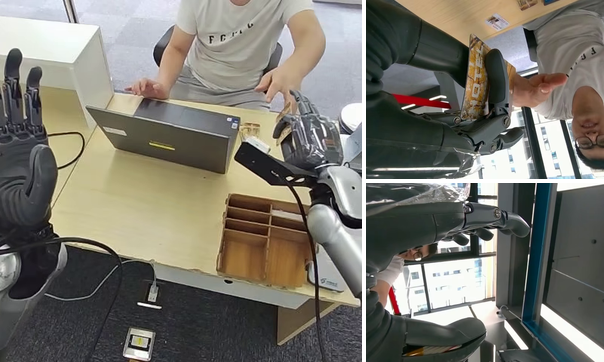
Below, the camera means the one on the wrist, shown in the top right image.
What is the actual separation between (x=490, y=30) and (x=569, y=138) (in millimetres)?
3002

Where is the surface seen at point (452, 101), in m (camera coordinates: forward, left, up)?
(1.213, 0.241, -0.094)

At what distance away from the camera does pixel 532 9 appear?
19.24 inches

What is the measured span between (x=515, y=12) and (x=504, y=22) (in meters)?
0.049

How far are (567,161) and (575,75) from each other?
2.768 m

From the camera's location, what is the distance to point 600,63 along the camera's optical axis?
65.9cm

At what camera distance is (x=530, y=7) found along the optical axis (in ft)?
1.571

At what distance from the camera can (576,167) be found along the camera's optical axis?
272.5 cm

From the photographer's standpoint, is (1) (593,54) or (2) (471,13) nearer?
(2) (471,13)

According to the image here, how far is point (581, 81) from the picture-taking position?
26.53 inches

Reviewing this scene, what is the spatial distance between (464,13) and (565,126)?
308.9 cm

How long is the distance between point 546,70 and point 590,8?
1.029 ft

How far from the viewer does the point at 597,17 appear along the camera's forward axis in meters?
0.684

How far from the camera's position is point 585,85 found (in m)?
0.665

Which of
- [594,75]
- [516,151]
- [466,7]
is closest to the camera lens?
[466,7]

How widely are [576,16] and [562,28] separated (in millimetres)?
72

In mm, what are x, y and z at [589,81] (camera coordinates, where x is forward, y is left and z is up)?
(662, -448, 33)

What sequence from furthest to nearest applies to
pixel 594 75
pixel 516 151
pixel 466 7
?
pixel 516 151 → pixel 594 75 → pixel 466 7

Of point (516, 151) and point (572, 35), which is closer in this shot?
point (572, 35)

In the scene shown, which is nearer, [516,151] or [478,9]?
[478,9]

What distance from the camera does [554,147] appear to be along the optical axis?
296.2cm

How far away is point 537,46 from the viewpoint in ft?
2.695

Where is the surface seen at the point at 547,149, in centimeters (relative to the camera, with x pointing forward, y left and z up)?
(300.8, -121.5, -114.9)
